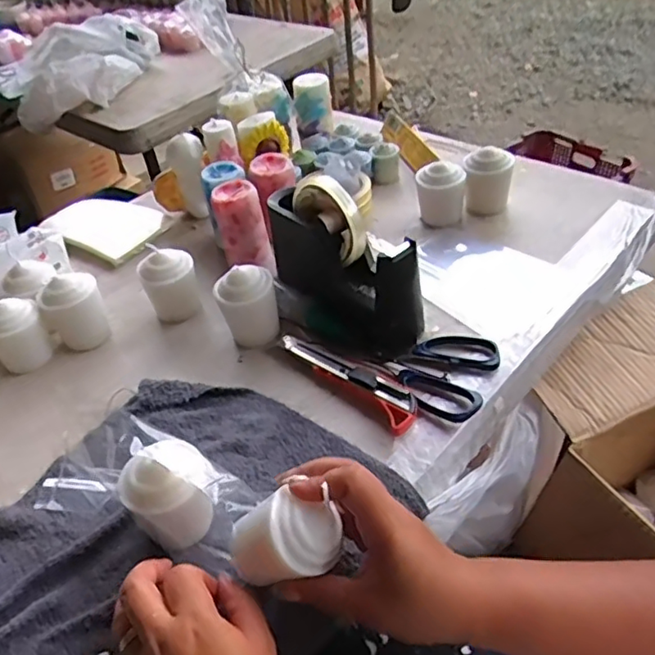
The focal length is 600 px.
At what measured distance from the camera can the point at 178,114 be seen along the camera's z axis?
110.5 cm

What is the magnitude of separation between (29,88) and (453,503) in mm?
1131

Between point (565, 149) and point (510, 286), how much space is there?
1381 mm

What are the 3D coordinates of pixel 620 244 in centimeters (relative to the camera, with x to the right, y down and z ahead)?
(31.9, -9.1, 65.0)

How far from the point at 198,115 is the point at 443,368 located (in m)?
0.80

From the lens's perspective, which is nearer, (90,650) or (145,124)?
(90,650)

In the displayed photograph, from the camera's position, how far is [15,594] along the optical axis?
408 millimetres

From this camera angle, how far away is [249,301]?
56.3 centimetres

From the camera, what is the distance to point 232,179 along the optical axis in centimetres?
67.0

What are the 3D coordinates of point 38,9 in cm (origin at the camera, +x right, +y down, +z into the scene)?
(-78.6, -86.3, 161.8)

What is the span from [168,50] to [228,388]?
1092mm

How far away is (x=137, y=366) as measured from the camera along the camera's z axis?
584mm

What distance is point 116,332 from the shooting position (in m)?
0.63

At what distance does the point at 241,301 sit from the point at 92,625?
0.942 feet

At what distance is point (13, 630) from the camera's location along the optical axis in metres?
0.39

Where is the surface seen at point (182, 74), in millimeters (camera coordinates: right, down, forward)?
(-297, -519, 1226)

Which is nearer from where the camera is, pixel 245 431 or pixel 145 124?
pixel 245 431

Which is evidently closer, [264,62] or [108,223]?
[108,223]

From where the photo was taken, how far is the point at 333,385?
1.735 ft

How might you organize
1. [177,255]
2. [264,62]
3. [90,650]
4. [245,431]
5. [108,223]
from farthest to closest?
[264,62], [108,223], [177,255], [245,431], [90,650]

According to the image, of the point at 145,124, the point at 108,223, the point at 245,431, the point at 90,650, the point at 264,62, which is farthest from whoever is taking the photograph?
the point at 264,62

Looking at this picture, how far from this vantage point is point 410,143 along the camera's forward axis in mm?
816

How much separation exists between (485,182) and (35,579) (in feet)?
1.90
